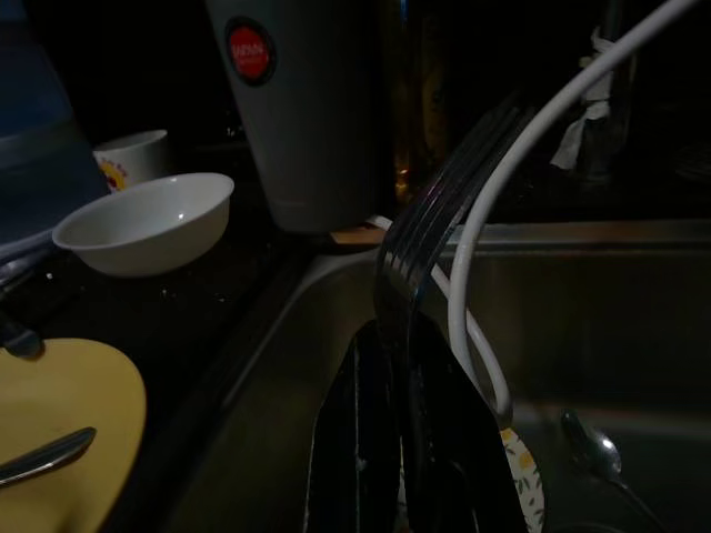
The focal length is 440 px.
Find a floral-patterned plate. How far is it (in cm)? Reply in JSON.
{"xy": [524, 471], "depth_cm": 38.5}
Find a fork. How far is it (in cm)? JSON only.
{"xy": [458, 493], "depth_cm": 6.2}
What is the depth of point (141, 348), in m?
0.29
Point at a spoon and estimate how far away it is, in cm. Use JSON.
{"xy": [596, 454], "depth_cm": 38.3}
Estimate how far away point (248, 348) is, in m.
0.31
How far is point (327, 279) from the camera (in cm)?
39.2
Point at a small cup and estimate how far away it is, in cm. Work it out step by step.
Position in the image: (131, 160)
Edges: (102, 169), (168, 149)
Size in the image = √((168 - 102)² + (169 - 149)²) = 69 px
Actual size ≈ 7.4 cm
Depth = focal length × actual size / size in the image = 440 × 7.4 / 69 = 47.2 cm
